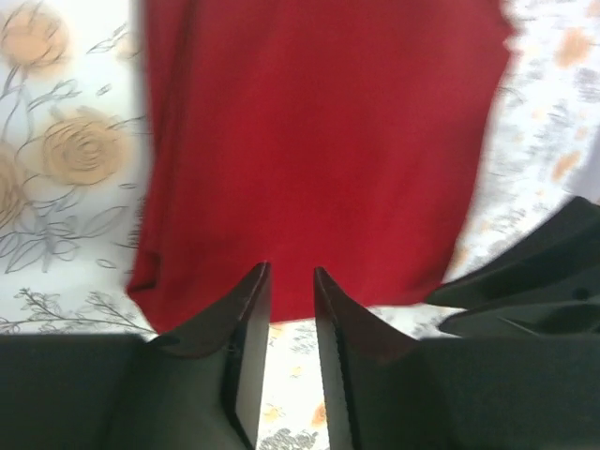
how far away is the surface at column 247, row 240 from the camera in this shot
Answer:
196 mm
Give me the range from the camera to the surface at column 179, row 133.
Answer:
157 mm
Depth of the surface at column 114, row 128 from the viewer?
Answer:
145 mm
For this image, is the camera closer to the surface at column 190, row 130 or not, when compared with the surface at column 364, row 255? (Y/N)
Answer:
Y
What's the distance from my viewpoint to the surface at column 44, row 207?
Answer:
141 mm
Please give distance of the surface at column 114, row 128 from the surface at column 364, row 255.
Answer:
172 mm
